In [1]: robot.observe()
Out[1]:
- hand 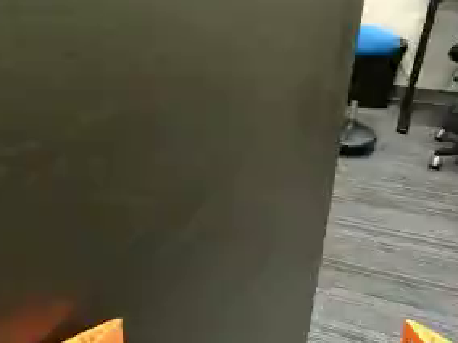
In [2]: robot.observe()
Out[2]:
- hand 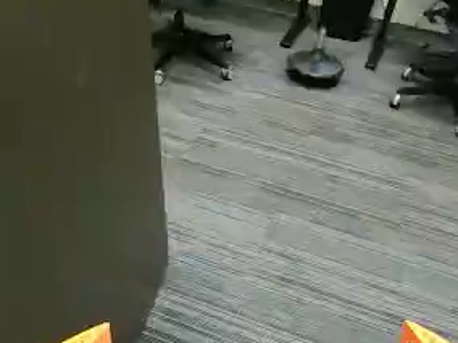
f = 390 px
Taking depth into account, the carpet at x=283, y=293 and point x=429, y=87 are 1.6 m apart.
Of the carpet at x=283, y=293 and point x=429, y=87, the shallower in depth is the carpet at x=283, y=293.
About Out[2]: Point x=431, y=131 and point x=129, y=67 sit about 1.7 m from each other.
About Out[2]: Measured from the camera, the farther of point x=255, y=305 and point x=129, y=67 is point x=255, y=305.
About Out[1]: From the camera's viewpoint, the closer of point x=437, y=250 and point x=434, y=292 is point x=434, y=292.
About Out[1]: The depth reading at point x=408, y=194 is 1.8 m.
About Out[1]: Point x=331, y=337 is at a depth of 1.1 m.
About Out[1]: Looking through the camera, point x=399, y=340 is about 1.1 m away.
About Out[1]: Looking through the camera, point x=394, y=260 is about 1.4 m away.
